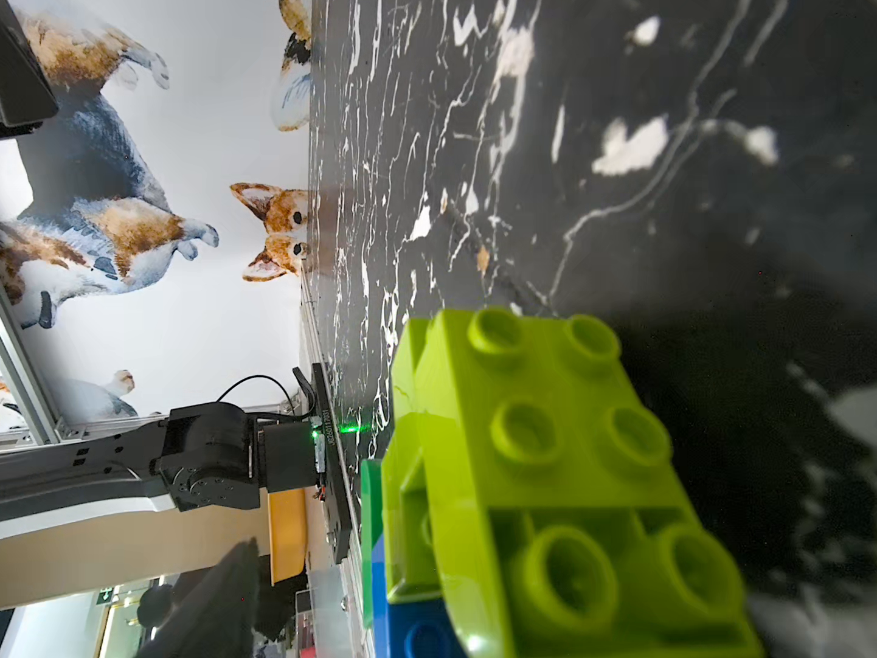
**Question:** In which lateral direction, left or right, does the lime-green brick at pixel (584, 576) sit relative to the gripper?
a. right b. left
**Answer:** a

